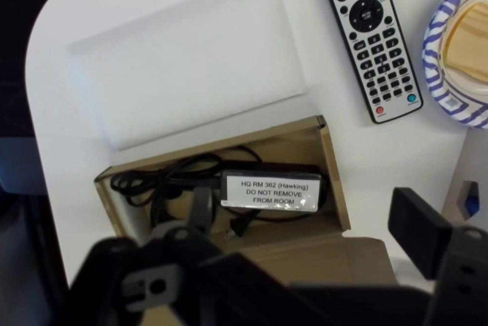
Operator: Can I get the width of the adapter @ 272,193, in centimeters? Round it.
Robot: about 5 centimeters
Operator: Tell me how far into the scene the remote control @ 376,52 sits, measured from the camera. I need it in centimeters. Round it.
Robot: about 34 centimeters
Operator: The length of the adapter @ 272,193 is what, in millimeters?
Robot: about 108 millimeters
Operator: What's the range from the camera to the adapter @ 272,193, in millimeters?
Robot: about 384 millimeters
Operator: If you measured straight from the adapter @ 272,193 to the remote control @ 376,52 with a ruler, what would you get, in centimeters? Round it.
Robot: about 17 centimeters
